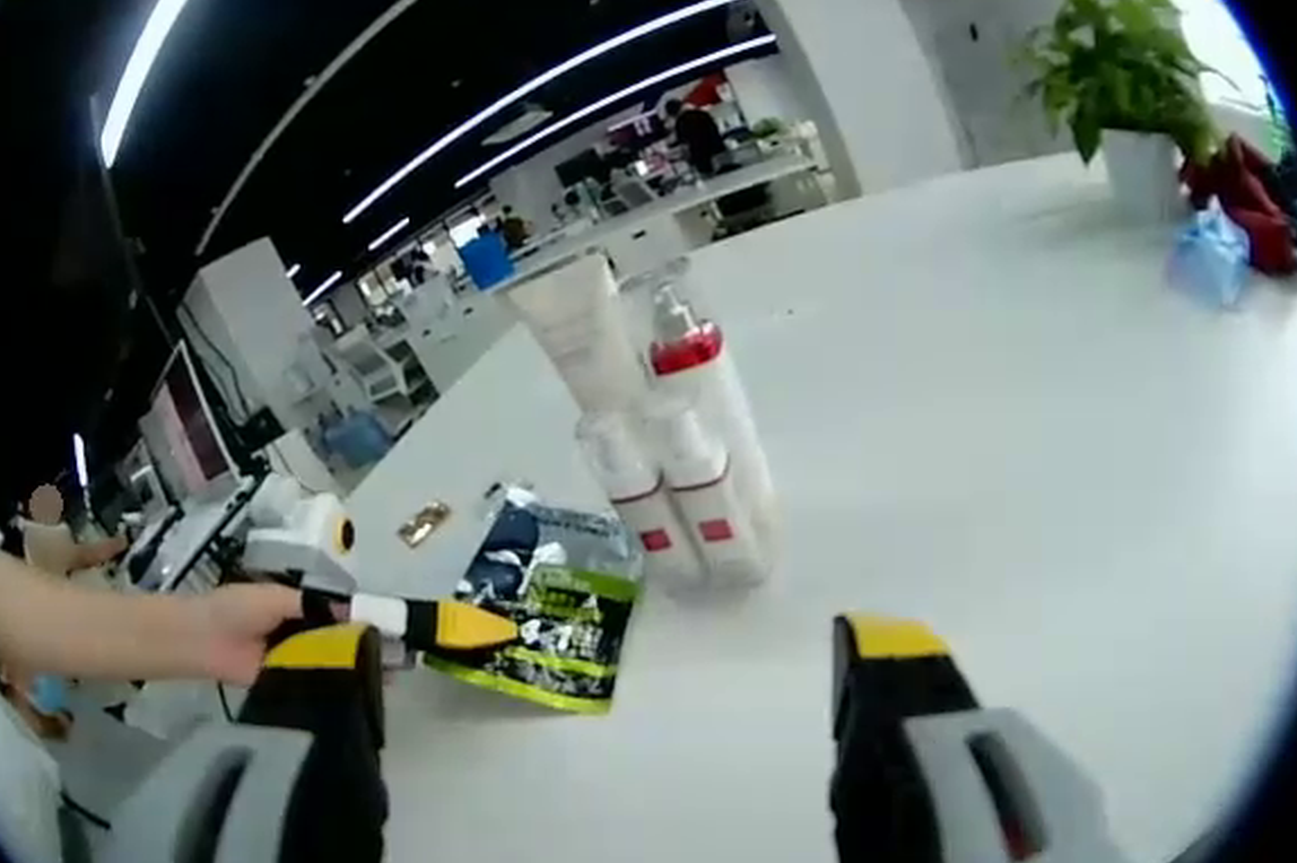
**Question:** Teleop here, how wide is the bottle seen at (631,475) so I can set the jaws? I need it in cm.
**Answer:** ~2.7 centimetres

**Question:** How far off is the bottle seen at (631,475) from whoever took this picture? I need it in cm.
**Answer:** ~22.0 centimetres

